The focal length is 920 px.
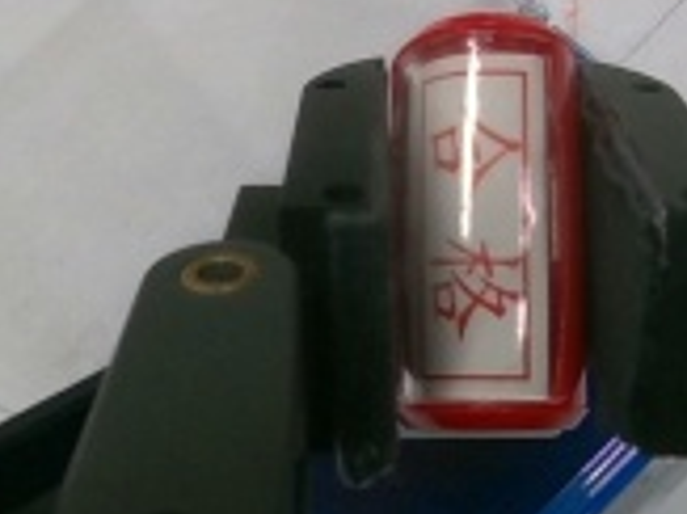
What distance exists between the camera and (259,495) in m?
0.058

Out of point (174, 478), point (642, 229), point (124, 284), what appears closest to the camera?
point (174, 478)

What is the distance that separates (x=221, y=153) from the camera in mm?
222

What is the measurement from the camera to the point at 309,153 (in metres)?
0.094

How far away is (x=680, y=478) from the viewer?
17.7cm

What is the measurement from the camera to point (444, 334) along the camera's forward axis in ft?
0.330

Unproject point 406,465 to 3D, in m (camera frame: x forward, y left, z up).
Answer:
(0.178, -0.013, -0.040)

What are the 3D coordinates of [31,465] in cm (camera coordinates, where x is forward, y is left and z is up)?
(7.7, 2.5, -1.7)

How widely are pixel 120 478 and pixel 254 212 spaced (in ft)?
0.137

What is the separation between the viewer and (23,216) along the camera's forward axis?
0.759 feet

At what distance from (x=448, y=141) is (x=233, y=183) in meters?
0.122

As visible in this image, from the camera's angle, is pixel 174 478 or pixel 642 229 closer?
pixel 174 478

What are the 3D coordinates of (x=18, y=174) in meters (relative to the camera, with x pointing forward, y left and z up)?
(0.235, 0.080, 0.021)

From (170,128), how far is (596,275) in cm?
15.0

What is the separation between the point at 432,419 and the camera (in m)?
0.101

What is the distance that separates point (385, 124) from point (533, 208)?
19mm

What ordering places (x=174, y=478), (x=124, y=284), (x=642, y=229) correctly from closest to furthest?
(x=174, y=478) < (x=642, y=229) < (x=124, y=284)

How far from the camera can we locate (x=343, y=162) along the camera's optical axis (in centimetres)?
9.1

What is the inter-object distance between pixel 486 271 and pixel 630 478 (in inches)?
3.32

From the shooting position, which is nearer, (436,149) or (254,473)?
(254,473)

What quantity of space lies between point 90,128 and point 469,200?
155 mm

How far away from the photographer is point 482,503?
17.2 centimetres

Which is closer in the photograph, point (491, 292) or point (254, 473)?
point (254, 473)
